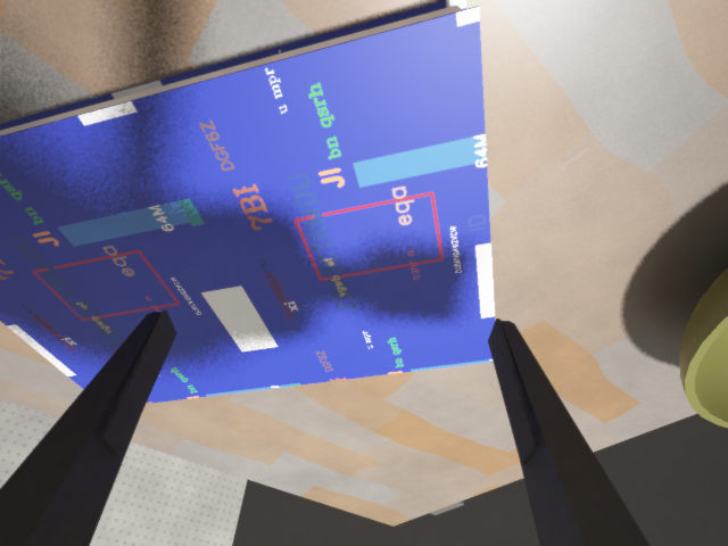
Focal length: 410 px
What's the distance to the book seen at (263, 213) from the camera position?
A) 7.2 cm
B) 11.5 cm
B)
Give me the range from the camera to the point at (391, 307).
A) 8.0 cm
B) 13.8 cm
B)
how far away is the point at (305, 455) from the camera in this shot
A) 16.3 cm
B) 25.1 cm
B)
Less than 6 cm from the camera: is that where the point at (221, 133) is?
A) No
B) Yes
A)
